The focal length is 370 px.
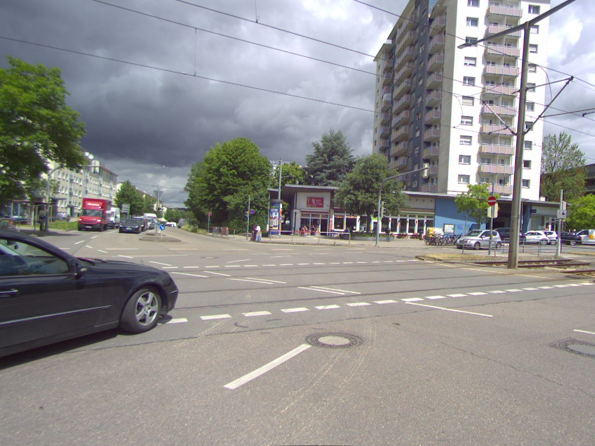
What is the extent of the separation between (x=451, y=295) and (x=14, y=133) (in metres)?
25.6

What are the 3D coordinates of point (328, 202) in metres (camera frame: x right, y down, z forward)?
(4.14, -2.67, 49.16)

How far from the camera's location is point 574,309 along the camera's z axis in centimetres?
679

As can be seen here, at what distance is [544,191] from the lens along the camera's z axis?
65826 mm

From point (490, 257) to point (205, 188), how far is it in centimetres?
4416

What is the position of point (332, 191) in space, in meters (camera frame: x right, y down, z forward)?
(4.73, -3.98, 48.68)

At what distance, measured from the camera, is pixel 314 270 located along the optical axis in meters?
12.0

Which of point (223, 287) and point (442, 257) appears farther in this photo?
point (442, 257)

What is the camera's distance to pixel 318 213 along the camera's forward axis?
162ft

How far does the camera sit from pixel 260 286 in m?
8.54

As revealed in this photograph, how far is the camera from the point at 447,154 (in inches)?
2059

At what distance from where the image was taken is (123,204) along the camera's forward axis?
81.9 meters

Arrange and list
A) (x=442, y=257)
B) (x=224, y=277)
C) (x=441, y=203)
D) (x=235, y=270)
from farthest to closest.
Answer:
(x=441, y=203)
(x=442, y=257)
(x=235, y=270)
(x=224, y=277)

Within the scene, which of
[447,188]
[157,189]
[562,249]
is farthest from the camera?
[447,188]

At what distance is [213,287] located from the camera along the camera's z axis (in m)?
8.51

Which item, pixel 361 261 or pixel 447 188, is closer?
pixel 361 261

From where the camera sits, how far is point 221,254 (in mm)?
16064

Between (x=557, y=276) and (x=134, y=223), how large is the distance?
118ft

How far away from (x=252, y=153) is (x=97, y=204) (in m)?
23.9

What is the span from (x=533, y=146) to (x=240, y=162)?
43.8 metres

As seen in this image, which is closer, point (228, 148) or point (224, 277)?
point (224, 277)

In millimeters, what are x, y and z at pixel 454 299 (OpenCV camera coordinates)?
(3283, 1533, 7478)

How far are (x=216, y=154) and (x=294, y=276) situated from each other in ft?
166
